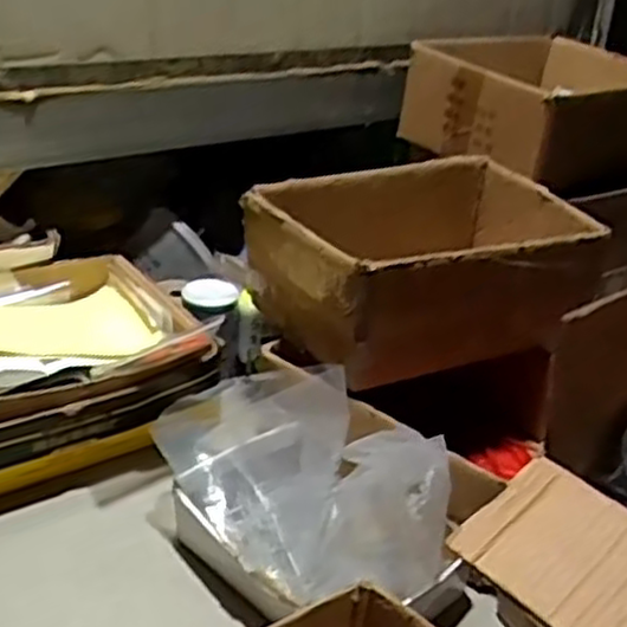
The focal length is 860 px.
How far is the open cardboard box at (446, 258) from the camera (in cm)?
96.5
